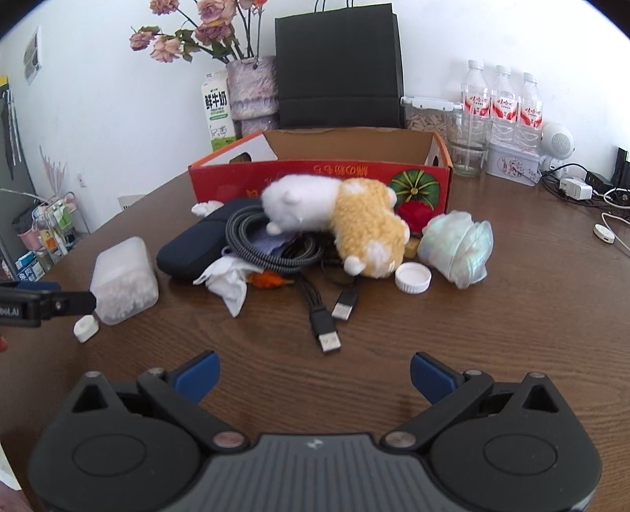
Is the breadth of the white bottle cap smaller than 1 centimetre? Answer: no
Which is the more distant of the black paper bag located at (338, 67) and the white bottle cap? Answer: the black paper bag
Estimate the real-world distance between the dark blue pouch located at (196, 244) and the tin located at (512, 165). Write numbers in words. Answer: fifty-three centimetres
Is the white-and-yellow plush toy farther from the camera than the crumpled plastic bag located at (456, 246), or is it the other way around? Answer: the white-and-yellow plush toy
